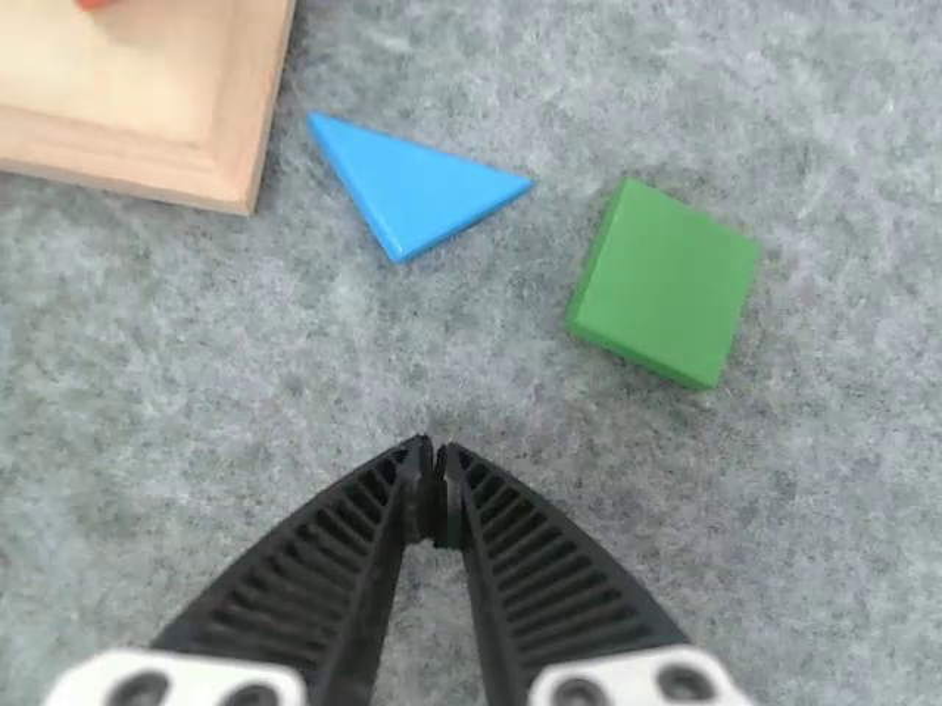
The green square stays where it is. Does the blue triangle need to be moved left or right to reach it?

right

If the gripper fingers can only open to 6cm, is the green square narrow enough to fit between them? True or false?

True

